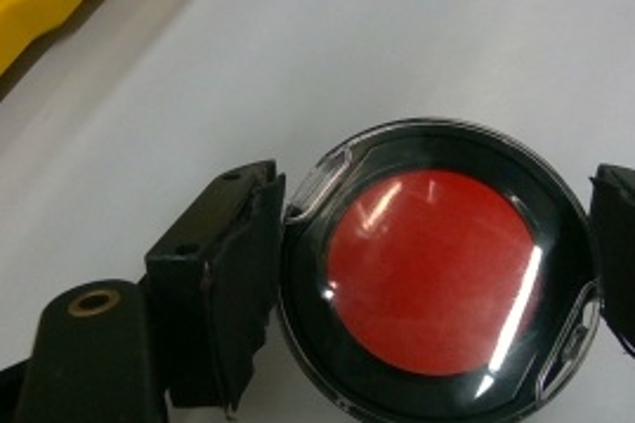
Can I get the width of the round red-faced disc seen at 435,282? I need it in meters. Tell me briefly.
Maybe 0.032m.
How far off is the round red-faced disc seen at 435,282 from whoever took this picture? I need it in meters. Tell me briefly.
It's about 0.084m away.
